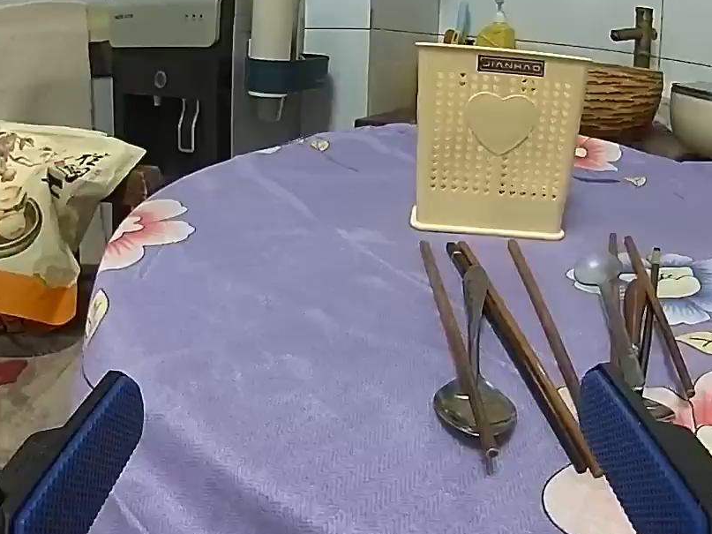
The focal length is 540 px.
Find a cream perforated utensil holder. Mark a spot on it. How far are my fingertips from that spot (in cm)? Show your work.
Where the fingertips would meet: at (361, 356), depth ≈ 13.1 cm
Cream perforated utensil holder: at (497, 114), depth ≈ 41.2 cm
Ahead = object depth − fingertip depth = 41.2 − 13.1 = 28.1 cm
Right of the fingertips ≈ 10.6 cm
Down from the fingertips ≈ -11.4 cm
Distance = √(ahead² + right² + down²) = √(28.1² + 10.6² + (-11.4)²) = 32.1 cm
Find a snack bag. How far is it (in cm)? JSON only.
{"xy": [36, 190], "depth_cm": 47.7}
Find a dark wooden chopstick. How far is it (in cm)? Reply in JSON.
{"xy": [429, 261], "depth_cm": 38.0}
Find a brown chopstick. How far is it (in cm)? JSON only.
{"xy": [561, 421], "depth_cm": 21.7}
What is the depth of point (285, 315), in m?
0.31
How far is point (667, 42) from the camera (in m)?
1.13
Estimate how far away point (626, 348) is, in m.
0.26
